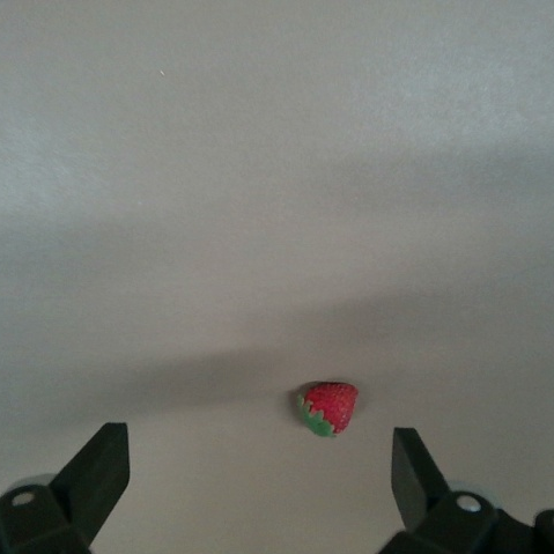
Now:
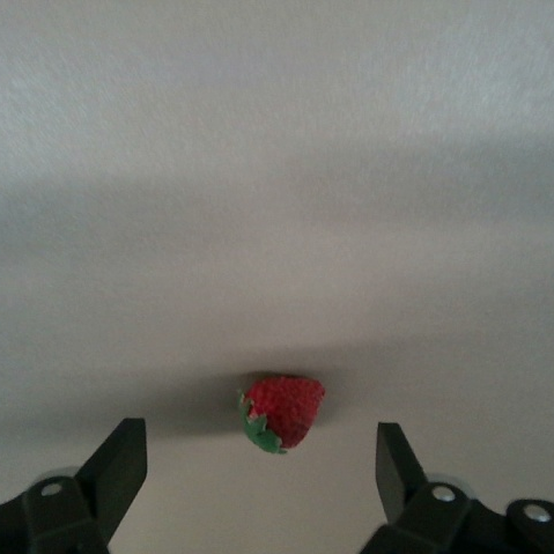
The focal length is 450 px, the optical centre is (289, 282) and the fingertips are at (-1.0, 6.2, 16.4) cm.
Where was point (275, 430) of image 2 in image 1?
[329, 420]
